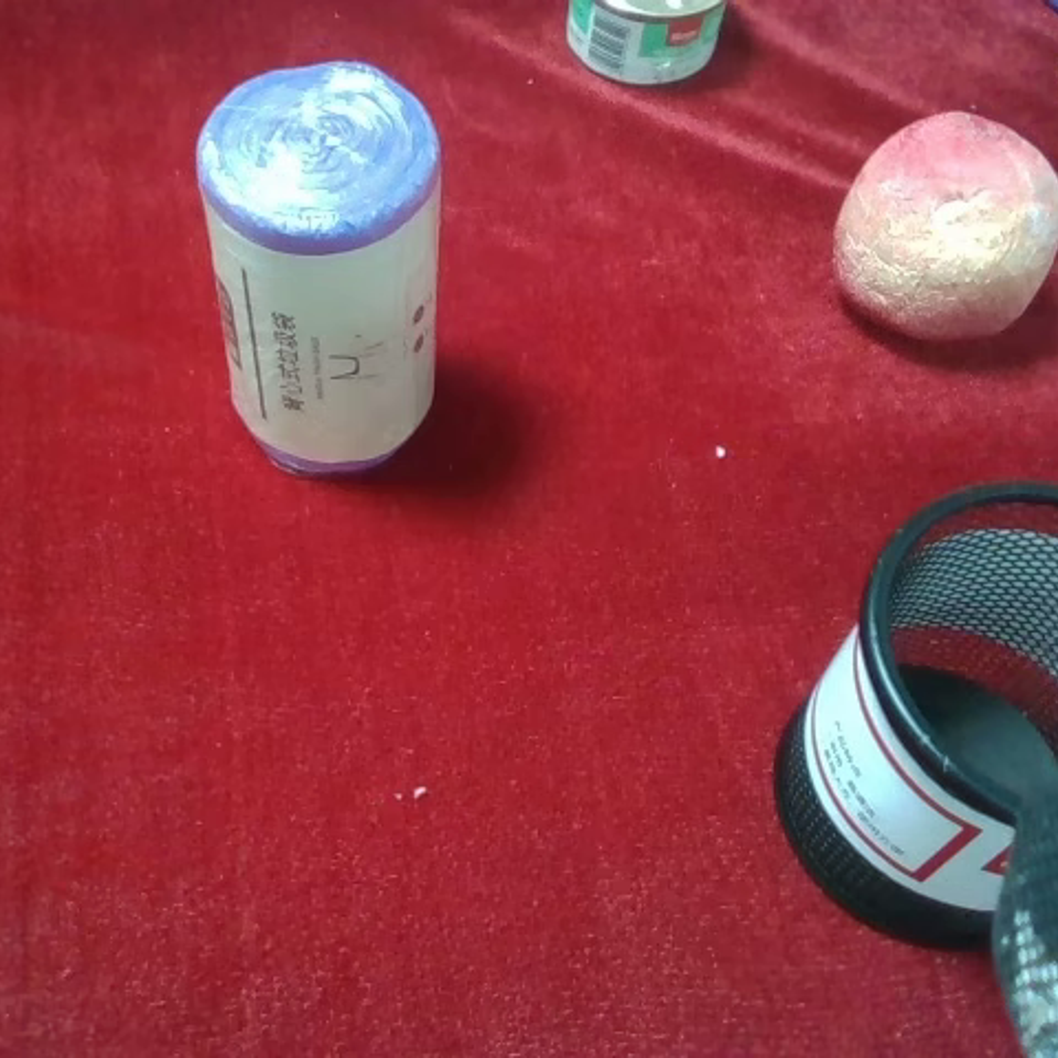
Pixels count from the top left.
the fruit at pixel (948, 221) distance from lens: 17 in
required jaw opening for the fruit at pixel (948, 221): 3 in
